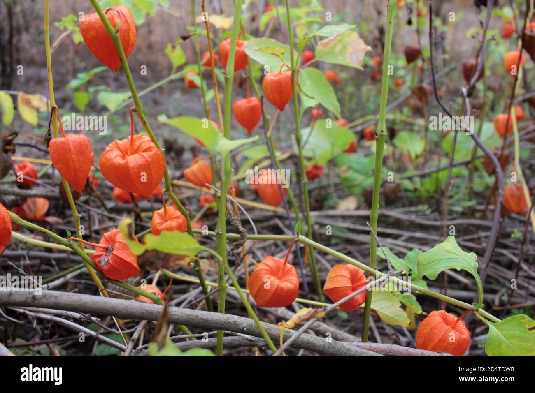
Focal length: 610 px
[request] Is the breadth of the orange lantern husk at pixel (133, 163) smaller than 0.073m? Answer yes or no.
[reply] Yes
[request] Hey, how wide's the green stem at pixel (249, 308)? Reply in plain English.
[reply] Around 0.004m across.
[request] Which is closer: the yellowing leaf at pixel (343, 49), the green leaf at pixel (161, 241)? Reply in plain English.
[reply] I'd say the green leaf.
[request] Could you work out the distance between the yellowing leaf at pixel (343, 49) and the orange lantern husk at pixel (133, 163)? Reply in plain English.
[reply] Just about 0.275m.
